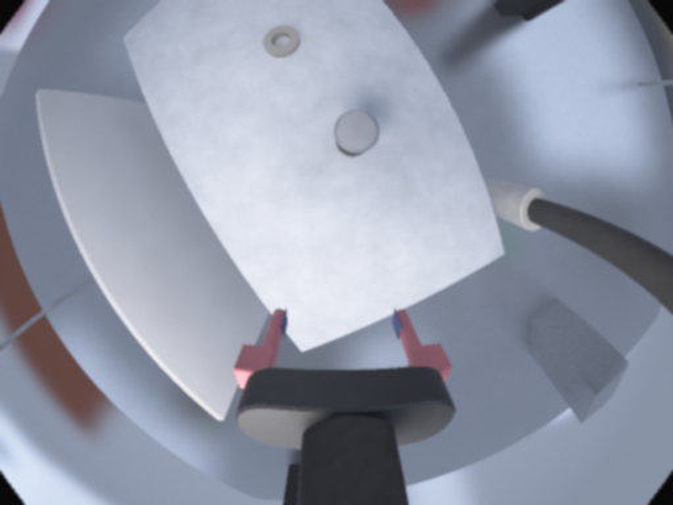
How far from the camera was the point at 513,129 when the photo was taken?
1035 millimetres

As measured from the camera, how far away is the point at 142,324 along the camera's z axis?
379 mm

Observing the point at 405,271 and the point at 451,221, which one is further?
the point at 405,271

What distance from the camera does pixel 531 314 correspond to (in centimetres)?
143.8

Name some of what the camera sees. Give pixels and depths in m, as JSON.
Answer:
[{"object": "can", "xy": [355, 132], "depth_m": 0.259}]

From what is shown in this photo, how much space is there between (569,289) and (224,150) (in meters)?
2.38

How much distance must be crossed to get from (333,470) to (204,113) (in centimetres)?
50.9

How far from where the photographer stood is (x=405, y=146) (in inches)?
15.13

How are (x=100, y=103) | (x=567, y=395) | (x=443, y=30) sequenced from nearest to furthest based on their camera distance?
(x=100, y=103)
(x=443, y=30)
(x=567, y=395)

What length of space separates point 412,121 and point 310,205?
0.23m

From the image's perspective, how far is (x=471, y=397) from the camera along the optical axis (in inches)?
69.29

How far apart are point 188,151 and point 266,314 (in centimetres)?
62.0

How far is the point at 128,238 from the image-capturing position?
42.4cm

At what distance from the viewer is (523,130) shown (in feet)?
3.38

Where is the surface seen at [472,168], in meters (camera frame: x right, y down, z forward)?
(0.249, -0.153, 0.391)

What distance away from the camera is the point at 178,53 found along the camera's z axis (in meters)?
0.31

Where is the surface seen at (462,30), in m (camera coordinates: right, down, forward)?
(0.689, -1.216, 0.852)
